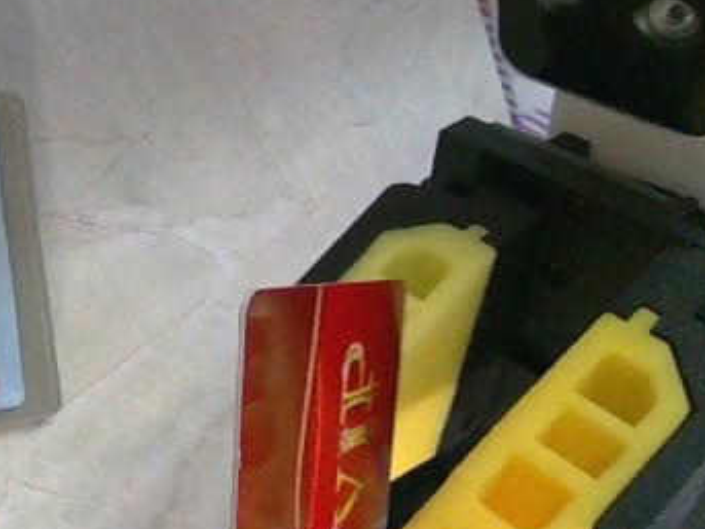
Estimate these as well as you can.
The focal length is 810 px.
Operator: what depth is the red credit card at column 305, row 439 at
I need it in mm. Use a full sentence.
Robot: The red credit card at column 305, row 439 is at a depth of 103 millimetres.
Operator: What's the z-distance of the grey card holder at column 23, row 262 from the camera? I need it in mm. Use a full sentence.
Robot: The camera depth at the grey card holder at column 23, row 262 is 246 millimetres.
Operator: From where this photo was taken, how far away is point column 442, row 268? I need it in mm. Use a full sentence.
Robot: The picture puts point column 442, row 268 at a depth of 151 millimetres.
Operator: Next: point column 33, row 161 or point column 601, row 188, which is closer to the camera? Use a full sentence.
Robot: Of point column 33, row 161 and point column 601, row 188, nearest the camera position is point column 601, row 188.
